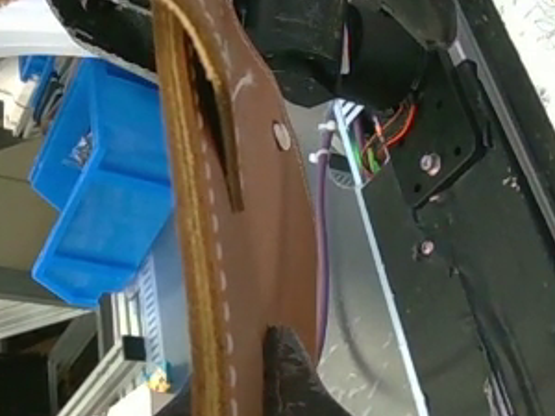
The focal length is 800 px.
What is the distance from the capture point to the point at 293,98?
525mm

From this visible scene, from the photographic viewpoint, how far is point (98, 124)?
0.784 meters

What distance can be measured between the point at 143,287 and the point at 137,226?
84 millimetres

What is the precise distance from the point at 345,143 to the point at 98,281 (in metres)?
0.414

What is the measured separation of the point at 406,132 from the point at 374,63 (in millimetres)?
55

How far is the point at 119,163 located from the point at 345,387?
1.137 ft

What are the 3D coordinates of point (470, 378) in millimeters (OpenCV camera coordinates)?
(114, 101, 471)

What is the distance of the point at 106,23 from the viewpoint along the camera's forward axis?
0.218 m

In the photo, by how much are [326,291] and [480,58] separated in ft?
0.668

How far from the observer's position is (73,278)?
0.901m

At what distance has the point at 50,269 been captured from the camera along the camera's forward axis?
875 millimetres

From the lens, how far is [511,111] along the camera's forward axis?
19.33 inches

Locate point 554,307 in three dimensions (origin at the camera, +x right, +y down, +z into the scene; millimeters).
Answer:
(149, 54, 433)

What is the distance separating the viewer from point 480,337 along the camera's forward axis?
47.0 centimetres

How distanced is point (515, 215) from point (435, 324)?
0.284 feet

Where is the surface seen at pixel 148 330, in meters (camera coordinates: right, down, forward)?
(-0.142, 0.135, 0.876)

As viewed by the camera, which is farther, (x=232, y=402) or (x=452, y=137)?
(x=452, y=137)

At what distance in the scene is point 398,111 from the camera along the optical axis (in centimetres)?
55.8

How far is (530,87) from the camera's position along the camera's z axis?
48.2 centimetres
